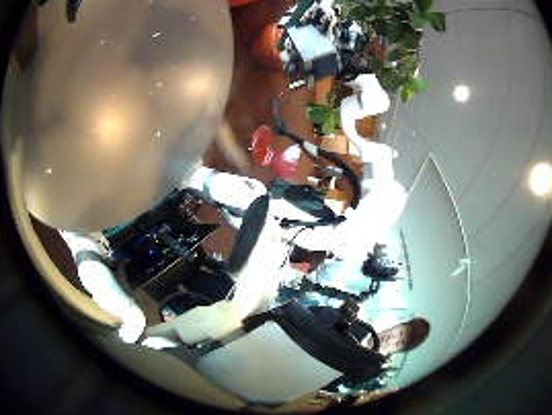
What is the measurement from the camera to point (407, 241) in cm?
265.4

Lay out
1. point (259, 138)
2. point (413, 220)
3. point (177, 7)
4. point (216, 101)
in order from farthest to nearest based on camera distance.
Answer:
point (413, 220)
point (259, 138)
point (216, 101)
point (177, 7)

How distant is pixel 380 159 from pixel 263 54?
1810 mm

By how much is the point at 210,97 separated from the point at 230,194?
13.11 inches

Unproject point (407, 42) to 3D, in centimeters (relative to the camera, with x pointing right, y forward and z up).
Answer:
(118.0, 50.0, 119.9)

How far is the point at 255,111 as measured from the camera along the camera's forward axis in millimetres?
1870

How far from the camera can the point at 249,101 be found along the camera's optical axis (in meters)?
1.659

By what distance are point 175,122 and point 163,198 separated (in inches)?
8.77

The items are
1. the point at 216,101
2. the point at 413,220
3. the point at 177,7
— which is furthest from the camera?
the point at 413,220

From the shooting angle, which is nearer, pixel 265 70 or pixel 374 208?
pixel 374 208

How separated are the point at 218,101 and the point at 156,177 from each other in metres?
0.336

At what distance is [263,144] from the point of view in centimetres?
162.2

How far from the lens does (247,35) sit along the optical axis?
1.045m

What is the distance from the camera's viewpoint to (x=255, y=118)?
6.321ft

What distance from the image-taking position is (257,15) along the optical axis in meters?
0.935

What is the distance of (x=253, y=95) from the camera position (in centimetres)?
168.6

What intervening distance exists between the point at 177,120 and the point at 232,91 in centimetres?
141.9

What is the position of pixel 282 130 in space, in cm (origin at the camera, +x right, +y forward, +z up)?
(1.4, 33.5, 17.6)

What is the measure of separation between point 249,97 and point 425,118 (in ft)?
11.094

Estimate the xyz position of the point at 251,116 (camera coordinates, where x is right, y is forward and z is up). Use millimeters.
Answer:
(-355, 1827, 1184)

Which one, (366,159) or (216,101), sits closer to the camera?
(366,159)

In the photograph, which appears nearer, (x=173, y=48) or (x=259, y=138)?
(x=173, y=48)

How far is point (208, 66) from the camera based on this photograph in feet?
1.091
